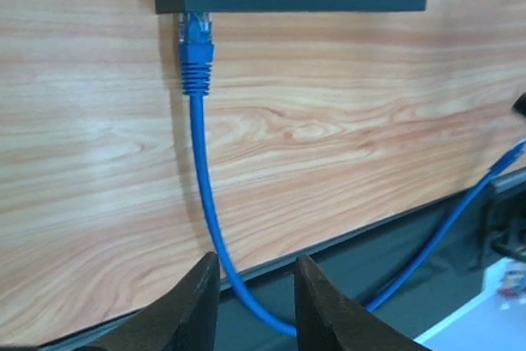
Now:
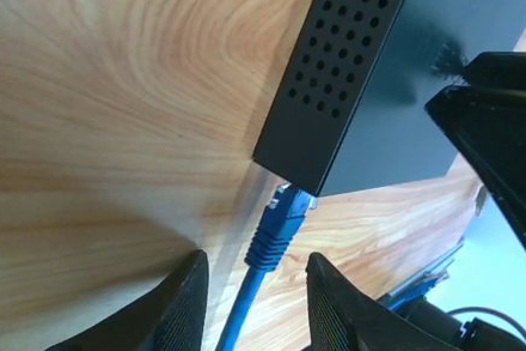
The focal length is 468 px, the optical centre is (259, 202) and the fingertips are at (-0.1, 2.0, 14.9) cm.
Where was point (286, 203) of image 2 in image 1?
[186, 33]
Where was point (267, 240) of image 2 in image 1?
[185, 68]
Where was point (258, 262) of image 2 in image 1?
[187, 88]
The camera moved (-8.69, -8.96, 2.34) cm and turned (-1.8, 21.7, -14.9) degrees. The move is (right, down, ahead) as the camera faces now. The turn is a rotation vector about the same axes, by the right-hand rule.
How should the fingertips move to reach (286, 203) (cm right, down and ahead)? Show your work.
Same point in image 1: (186, 33)
Lens distortion: small
Corrected for the turn = (186, 33) rotated by (1.8, -21.7, 14.9) degrees = (41, -46)
Disparity in y = -46 - 203 = -249 px
Pixels from centre = -46 - 202 = -248 px
Depth = (focal length * move down - pixels from centre * move ahead) / disparity = (468 * (-8.96) - (-248) * 2.34) / (-249) = (-4193.28 - (-580.32)) / (-249) = -3612.96 / (-249) = 14.5 cm
Right of the camera = (x - centre x) * depth / focal length = (286 - 259) * 14.5 / 468 = 0.8 cm
Down from the camera = (y - centre y) * depth / focal length = (203 - 202) * 14.5 / 468 = 0.0 cm
From the fingertips = (right, down, depth) - fingertips = (0.8, 0.0, 14.5) - (-0.1, 2.0, 14.9) = (0.9, -2.0, -0.4) cm
Between the fingers? maybe
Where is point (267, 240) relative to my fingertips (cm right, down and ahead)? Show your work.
Same point in image 1: (185, 68)
Lens distortion: small
Corrected for the turn = (185, 68) rotated by (1.8, -21.7, 14.9) degrees = (29, -9)
Disparity in y = -9 - 240 = -249 px
Pixels from centre = -9 - 202 = -211 px
Depth = (focal length * move down - pixels from centre * move ahead) / disparity = (468 * (-8.96) - (-211) * 2.34) / (-249) = (-4193.28 - (-493.74)) / (-249) = -3699.54 / (-249) = 14.9 cm
Right of the camera = (x - centre x) * depth / focal length = (267 - 259) * 14.9 / 468 = 0.3 cm
Down from the camera = (y - centre y) * depth / focal length = (240 - 202) * 14.9 / 468 = 1.2 cm
From the fingertips = (right, down, depth) - fingertips = (0.3, 1.2, 14.9) - (-0.1, 2.0, 14.9) = (0.4, -0.8, 0.0) cm
Between the fingers? maybe
